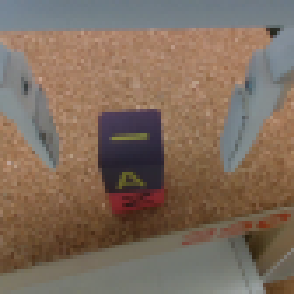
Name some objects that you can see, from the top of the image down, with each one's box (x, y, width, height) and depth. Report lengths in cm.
dark purple cube: [98, 108, 66, 84]; 19.8 cm
red cube: [108, 189, 56, 25]; 23.9 cm
white box: [0, 238, 262, 56]; 33.6 cm

